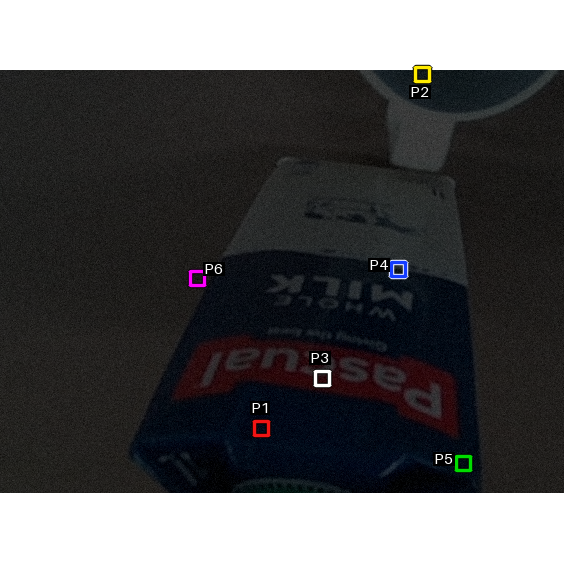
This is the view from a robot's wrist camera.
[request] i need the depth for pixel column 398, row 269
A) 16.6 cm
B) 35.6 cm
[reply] A)
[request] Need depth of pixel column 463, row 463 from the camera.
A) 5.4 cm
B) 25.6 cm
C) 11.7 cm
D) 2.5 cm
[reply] C)
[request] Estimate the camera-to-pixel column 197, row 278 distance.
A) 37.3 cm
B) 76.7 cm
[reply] A)
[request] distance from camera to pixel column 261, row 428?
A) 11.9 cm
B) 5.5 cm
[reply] A)
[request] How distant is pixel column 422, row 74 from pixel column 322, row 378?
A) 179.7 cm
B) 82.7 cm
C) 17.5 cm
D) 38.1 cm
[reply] C)
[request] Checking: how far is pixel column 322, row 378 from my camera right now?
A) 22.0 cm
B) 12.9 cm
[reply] B)
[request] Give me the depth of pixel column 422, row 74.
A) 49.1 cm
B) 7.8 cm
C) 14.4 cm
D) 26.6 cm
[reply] D)
